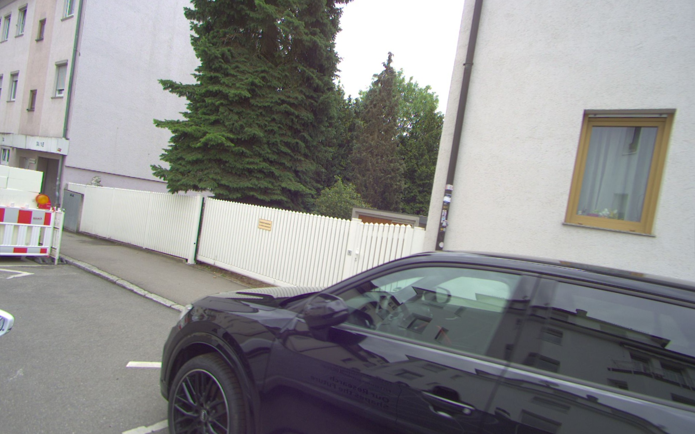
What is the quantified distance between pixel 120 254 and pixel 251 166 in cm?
387

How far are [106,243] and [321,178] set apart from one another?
13.1 metres

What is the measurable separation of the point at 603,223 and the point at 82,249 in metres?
10.9

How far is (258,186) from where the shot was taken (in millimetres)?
9095

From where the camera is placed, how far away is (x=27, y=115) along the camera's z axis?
48.6ft

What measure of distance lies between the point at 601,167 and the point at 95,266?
8881 millimetres

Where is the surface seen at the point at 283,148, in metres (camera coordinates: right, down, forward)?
(-1.75, -2.02, 9.62)

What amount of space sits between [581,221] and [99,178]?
14472 mm

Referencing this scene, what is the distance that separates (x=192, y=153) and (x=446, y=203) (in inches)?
272

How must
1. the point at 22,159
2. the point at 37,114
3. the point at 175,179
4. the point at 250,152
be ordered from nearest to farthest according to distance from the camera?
the point at 175,179
the point at 250,152
the point at 37,114
the point at 22,159

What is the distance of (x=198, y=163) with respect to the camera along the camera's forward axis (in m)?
8.96

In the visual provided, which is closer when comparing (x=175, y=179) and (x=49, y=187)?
(x=175, y=179)

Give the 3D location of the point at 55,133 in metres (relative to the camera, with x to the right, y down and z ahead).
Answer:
(-10.87, -3.32, 13.23)

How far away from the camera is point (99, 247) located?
9628 mm

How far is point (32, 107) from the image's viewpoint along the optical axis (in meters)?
14.9

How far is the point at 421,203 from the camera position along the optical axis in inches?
1098

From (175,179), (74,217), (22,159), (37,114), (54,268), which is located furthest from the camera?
(22,159)

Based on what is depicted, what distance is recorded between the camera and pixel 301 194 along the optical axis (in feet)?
32.2

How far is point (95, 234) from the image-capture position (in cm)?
1137

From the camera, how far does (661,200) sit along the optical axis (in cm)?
395

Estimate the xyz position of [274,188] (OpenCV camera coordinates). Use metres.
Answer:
(-1.99, -0.98, 9.53)

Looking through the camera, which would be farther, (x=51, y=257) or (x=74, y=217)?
(x=74, y=217)

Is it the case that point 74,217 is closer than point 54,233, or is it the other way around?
point 54,233
